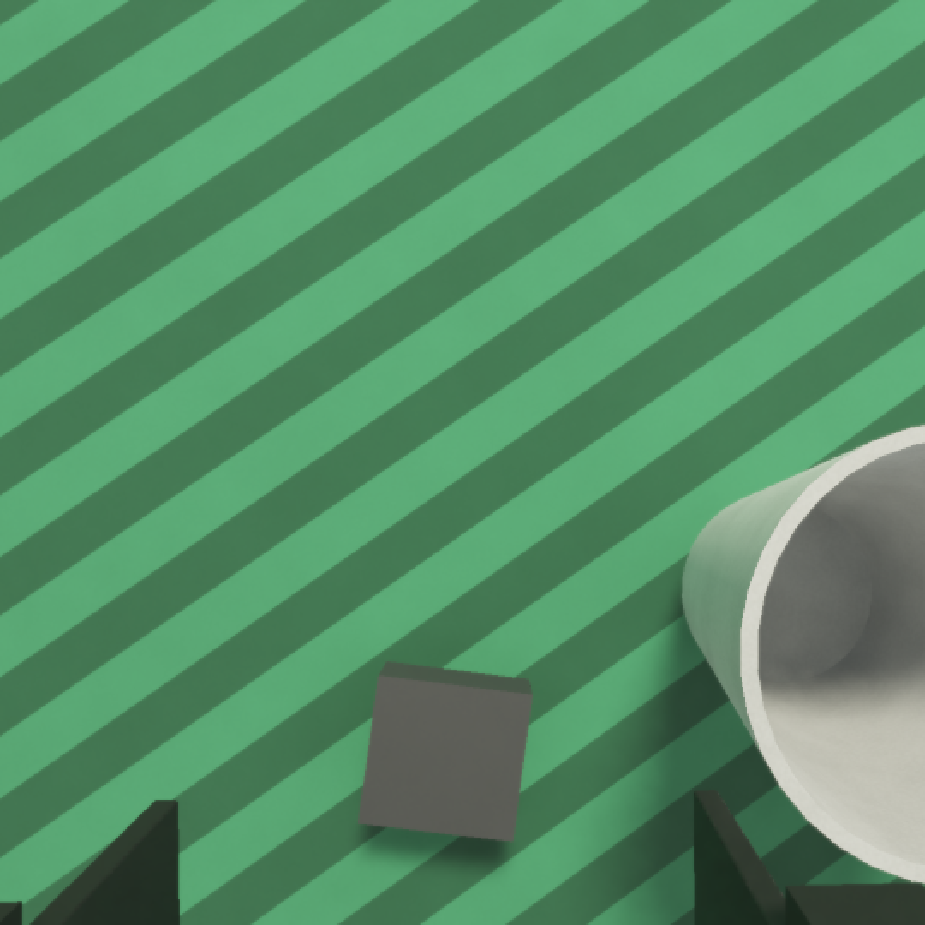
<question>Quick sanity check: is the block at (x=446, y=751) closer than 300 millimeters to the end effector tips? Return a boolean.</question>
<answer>true</answer>
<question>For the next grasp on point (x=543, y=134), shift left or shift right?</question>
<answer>right</answer>
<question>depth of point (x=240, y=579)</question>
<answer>279 millimeters</answer>
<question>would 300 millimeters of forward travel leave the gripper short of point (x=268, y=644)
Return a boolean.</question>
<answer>false</answer>
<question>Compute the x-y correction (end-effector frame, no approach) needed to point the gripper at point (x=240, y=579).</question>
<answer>left by 65 millimeters, then up by 24 millimeters</answer>
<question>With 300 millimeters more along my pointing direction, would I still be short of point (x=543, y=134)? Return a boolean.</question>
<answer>false</answer>
